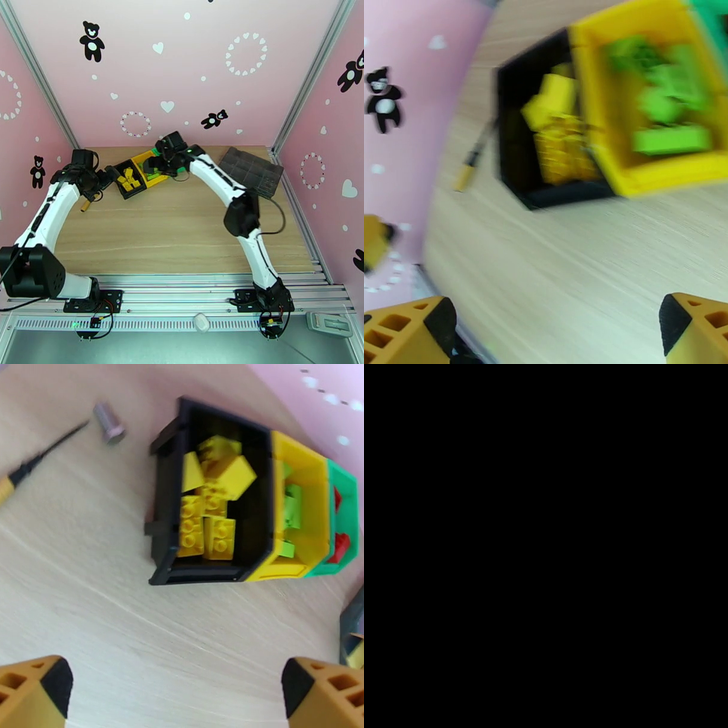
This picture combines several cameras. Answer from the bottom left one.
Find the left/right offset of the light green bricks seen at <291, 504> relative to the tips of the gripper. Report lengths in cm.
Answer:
That's 16.3 cm right.
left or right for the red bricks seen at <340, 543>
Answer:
Going by the photo, right.
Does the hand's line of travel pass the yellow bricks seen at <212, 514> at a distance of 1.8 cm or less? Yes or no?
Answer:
no
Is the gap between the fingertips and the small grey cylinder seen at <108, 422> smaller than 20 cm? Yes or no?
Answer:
no
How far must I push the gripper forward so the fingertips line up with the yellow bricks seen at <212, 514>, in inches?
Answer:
Close to 8.5 in.
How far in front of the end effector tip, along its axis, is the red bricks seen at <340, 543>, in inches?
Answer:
The red bricks seen at <340, 543> is 9.9 in ahead.
